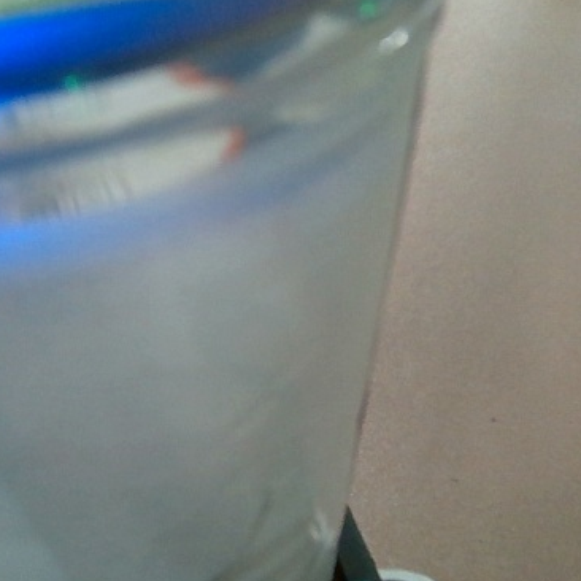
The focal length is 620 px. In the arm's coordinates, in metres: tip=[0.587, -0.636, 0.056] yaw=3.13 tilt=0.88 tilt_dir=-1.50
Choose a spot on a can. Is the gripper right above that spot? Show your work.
Can: pixel (145, 407)
Going straight down, the gripper lands at: (175, 550)
Gap right in the image ≈ 0.013 m (measured in the arm's xy plane; from this camera angle, the point appears left of the landing spot)
Gap up in the image ≈ -0.027 m (measured in the arm's xy plane; from this camera angle, the point appears above the landing spot)
Image right, in the arm's axes = (cos(yaw), sin(yaw)) = (cos(3.13), sin(3.13)) = (-1.000, 0.012)
Image up, in the arm's axes = (-sin(yaw), cos(yaw)) = (-0.012, -1.000)
Move = gap right * image right + gap up * image up = 0.013 * (-1.000, 0.012) + (-0.027) * (-0.012, -1.000) = (-0.013, 0.027) m
New position = tip + move = (0.587, -0.636) + (-0.013, 0.027) = (0.574, -0.609) m
Length of the move = sqrt((-0.013)^2 + 0.027^2) = 0.030 m
Lined up (within 0.02 m)? 0.030 >= 0.02, so no
